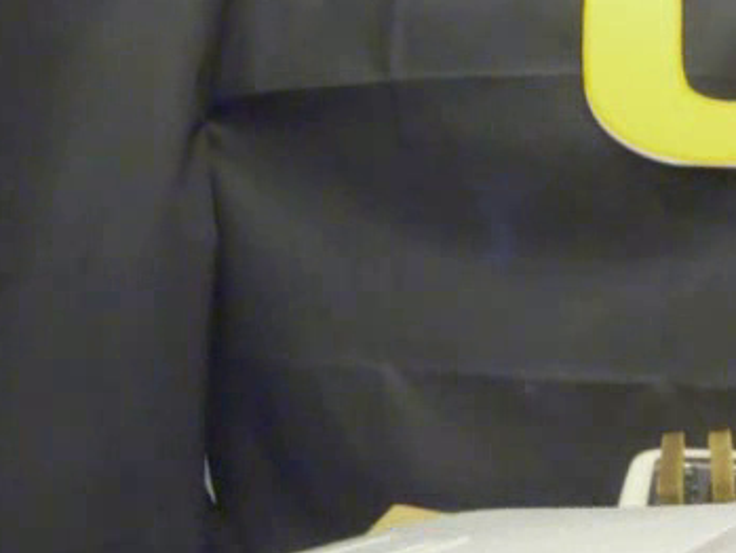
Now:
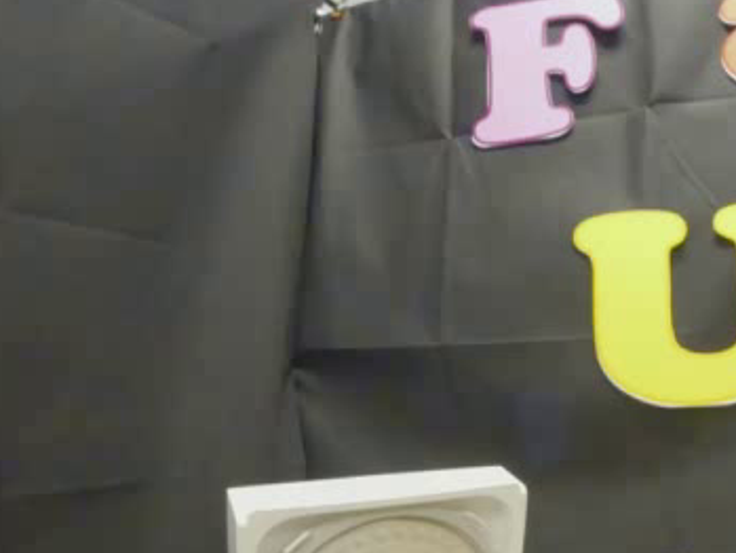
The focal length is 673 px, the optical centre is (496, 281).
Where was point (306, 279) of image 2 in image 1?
[227, 30]
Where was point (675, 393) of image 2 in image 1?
[684, 147]
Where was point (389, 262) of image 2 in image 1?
[327, 2]
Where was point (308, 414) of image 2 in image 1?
[222, 177]
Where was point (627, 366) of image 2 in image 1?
[624, 110]
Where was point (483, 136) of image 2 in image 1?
out of view
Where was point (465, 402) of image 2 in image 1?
[418, 152]
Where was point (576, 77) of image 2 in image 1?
out of view
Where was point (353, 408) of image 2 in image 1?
[278, 166]
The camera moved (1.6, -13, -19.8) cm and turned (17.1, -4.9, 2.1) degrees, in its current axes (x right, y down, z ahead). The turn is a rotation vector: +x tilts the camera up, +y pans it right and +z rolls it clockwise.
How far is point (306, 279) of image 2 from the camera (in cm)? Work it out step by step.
Match in image 1: (227, 30)
Lens distortion: too large to triangulate
Estimated depth ≈ 125.2 cm
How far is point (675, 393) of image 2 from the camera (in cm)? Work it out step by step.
Match in image 1: (684, 147)
Lens distortion: too large to triangulate
Estimated depth ≈ 92.1 cm
